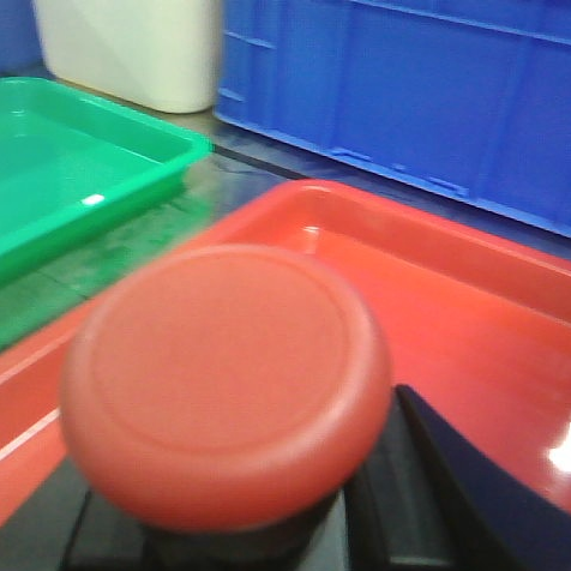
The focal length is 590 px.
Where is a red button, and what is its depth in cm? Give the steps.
Location: (226, 389)
Opposite edges: (61, 416), (388, 361)
Size in the image = √((388 − 61)² + (416 − 361)²) = 332 px
Actual size ≈ 4.1 cm
Distance = focal length × actual size / size in the image = 590 × 4.1 / 332 = 7.3 cm
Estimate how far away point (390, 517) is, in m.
0.080
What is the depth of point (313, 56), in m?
0.499
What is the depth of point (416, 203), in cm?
48.2
